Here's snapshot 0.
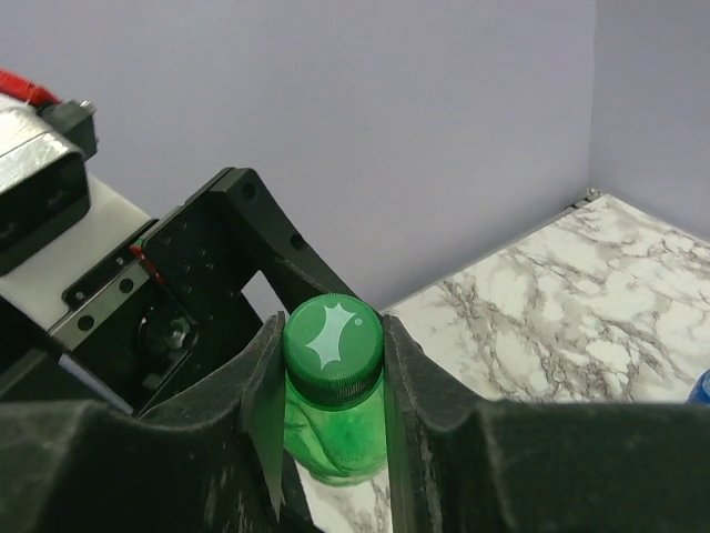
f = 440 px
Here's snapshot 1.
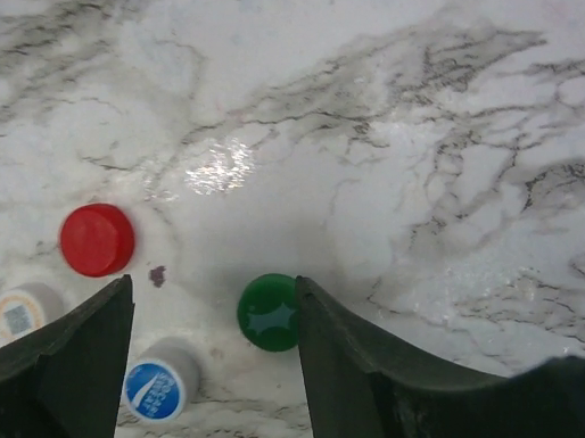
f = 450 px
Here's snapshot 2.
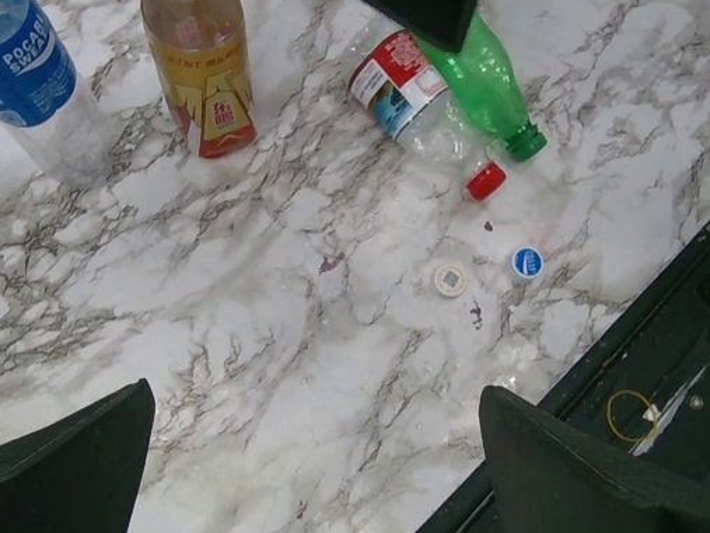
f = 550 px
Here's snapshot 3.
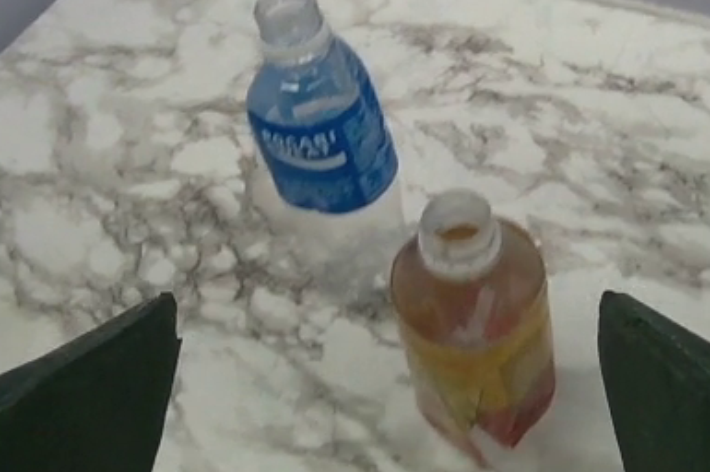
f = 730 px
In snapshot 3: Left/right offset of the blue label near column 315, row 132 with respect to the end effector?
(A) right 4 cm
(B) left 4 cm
(B)
